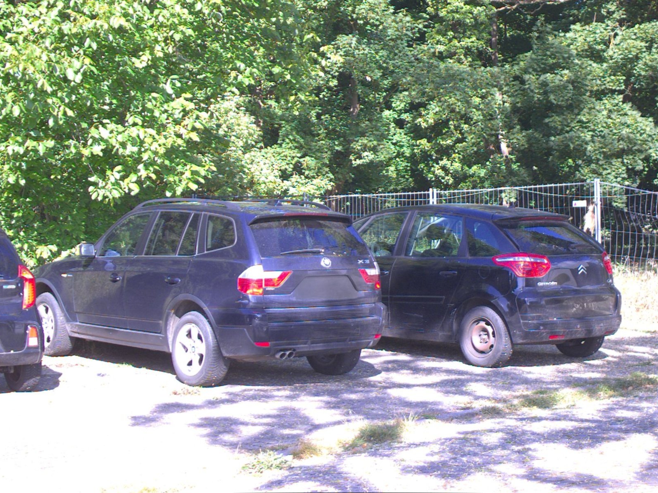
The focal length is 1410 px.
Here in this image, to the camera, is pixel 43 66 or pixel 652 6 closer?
pixel 43 66

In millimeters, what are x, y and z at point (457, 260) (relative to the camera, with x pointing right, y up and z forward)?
(1351, -148, 14756)

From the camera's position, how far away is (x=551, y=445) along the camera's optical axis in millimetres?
9731

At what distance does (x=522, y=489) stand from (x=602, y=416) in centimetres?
327

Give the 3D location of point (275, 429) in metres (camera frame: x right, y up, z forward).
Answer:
(-0.39, -1.35, 10.46)

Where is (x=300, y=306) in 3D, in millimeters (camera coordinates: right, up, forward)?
(-247, -517, 12280)

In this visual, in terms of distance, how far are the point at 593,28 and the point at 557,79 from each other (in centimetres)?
264

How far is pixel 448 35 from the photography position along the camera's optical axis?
39.2m

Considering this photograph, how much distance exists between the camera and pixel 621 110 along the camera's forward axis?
37996 mm

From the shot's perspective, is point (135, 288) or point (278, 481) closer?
point (278, 481)

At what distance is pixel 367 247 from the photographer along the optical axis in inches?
506

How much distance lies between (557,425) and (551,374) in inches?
139

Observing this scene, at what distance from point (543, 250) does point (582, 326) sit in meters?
0.85

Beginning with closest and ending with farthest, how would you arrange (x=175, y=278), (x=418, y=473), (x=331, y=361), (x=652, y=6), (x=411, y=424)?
(x=418, y=473), (x=411, y=424), (x=175, y=278), (x=331, y=361), (x=652, y=6)

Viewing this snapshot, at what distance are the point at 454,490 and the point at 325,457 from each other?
4.73ft

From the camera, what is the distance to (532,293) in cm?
1409

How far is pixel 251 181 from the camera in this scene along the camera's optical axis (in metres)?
31.3

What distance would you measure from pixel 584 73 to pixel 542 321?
2438 cm

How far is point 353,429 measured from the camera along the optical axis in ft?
34.1

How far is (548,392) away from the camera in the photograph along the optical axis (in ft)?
41.9

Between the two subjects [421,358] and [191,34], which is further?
[191,34]

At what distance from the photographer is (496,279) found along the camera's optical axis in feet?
47.0

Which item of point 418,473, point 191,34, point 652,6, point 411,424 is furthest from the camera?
point 652,6
